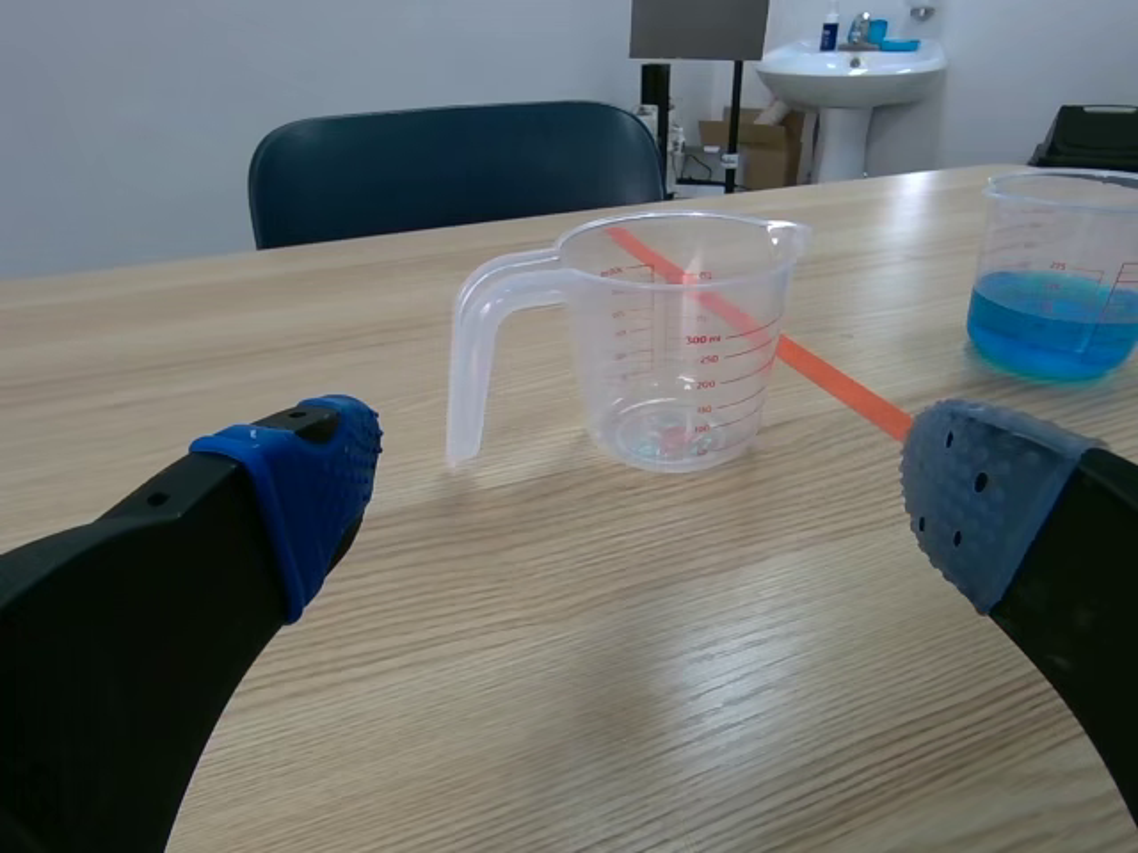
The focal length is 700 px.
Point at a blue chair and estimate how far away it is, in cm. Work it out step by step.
Position in the image: (445, 171)
Opposite edges: (247, 189), (655, 140)
Span in the image = sqrt((655 - 247)**2 + (189 - 140)**2) = 411 px
Real span ~ 42.4 cm
Distance = focal length * real span / span in the image = 700 * 42.4 / 411 = 72.2 cm
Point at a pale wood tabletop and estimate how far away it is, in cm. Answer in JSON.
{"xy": [534, 711], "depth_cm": 19.3}
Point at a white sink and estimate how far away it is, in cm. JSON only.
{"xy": [849, 68], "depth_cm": 171.2}
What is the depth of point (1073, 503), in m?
0.08
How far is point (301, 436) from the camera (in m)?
0.10
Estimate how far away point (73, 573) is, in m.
0.06
